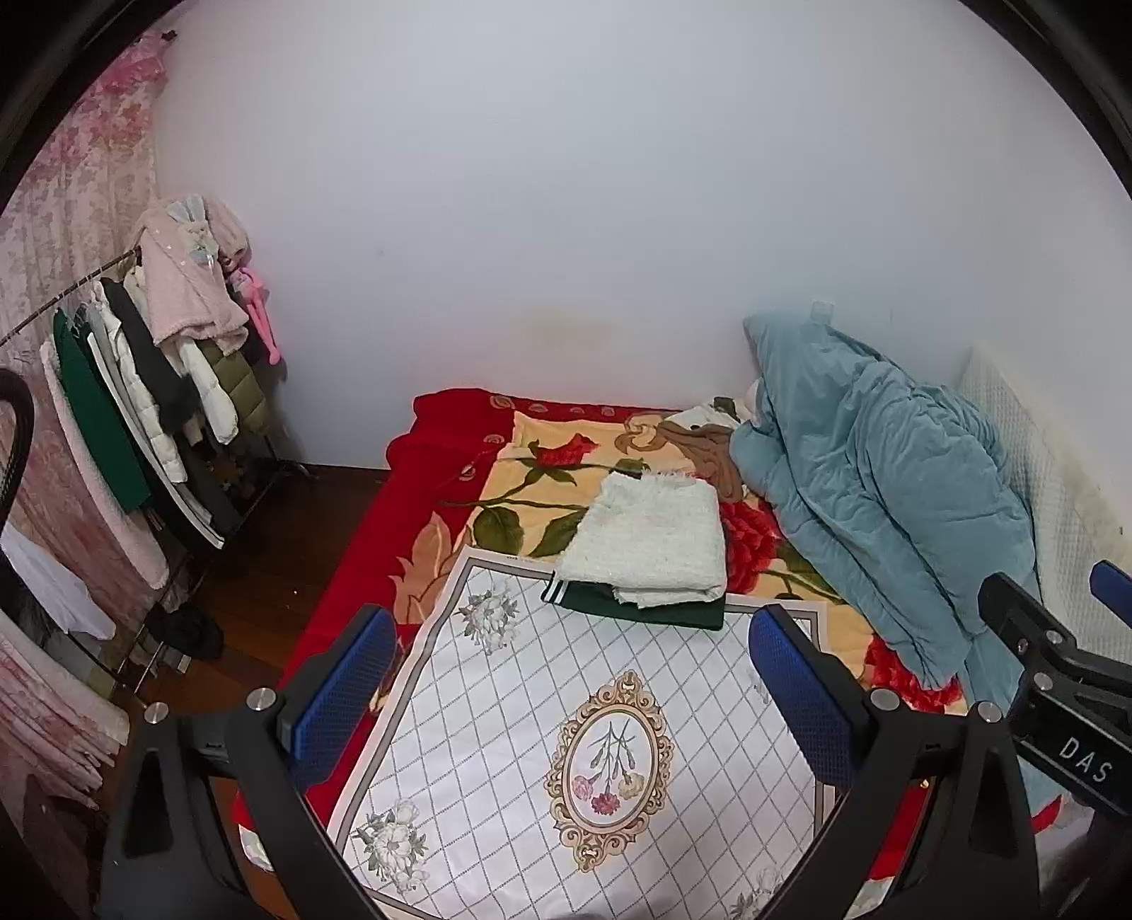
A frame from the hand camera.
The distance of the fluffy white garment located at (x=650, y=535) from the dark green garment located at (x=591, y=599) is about 182 millimetres.
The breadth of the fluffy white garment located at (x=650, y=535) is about 277 millimetres.
